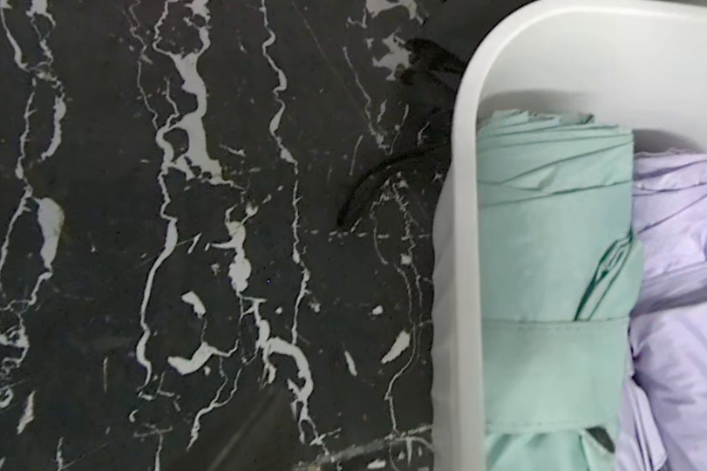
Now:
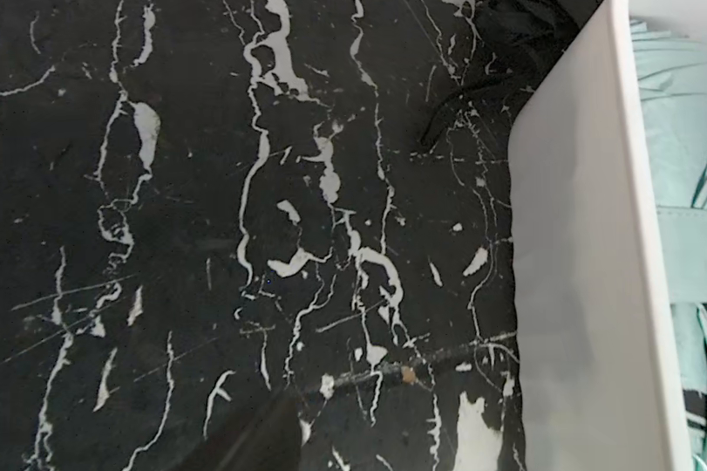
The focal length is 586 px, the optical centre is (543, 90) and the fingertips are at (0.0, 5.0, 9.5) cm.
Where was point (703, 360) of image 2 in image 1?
out of view
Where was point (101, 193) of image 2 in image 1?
out of view
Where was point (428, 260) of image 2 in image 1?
[343, 348]
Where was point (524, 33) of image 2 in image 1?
[440, 106]
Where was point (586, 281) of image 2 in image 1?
[461, 395]
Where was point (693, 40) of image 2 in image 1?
[591, 124]
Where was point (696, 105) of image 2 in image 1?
[585, 202]
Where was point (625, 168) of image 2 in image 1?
[464, 294]
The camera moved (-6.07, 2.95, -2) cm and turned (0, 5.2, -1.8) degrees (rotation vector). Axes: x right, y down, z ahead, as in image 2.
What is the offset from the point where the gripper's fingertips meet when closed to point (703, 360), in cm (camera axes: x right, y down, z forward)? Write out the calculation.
Match in image 1: out of view, so can't triangulate
Depth ≈ 22.3 cm
Right of the camera ≈ 6.1 cm
Down from the camera ≈ 9.6 cm
From the fingertips = (right, down, depth) - fingertips = (6.1, 9.6, 22.3) - (0.0, 5.0, 9.5) = (6.1, 4.6, 12.8) cm
Between the fingers? no
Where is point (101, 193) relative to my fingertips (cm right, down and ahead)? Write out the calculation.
Match in image 1: out of view, so can't triangulate
Depth ≈ 22.3 cm
Right of the camera ≈ -16.8 cm
Down from the camera ≈ 3.7 cm
From the fingertips = (right, down, depth) - fingertips = (-16.8, 3.7, 22.3) - (0.0, 5.0, 9.5) = (-16.8, -1.3, 12.8) cm
Between the fingers? no
